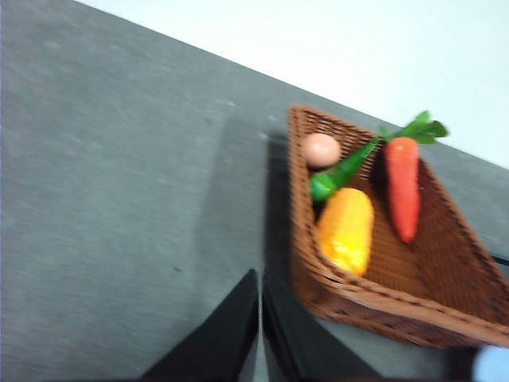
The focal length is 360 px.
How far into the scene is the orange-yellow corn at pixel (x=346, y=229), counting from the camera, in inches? Approximately 11.1 in
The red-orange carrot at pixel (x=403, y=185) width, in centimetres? Approximately 3.5 cm
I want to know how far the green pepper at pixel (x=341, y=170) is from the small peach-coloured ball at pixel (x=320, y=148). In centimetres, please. Approximately 4.0 cm
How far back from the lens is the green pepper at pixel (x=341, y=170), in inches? Approximately 16.2 in
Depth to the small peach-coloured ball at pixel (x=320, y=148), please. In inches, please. Approximately 17.0 in
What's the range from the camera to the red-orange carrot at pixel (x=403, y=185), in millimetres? Approximately 423 mm
